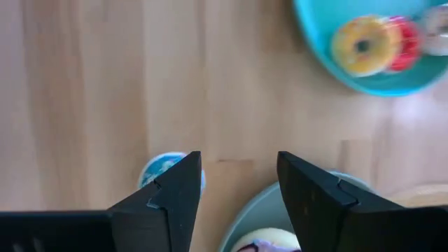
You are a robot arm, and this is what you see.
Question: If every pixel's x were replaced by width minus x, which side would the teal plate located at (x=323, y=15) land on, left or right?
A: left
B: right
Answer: A

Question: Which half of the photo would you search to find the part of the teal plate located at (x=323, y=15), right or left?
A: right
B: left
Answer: A

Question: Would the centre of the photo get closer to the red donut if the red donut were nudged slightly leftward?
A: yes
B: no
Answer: A

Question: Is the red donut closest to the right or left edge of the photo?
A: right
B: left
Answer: A

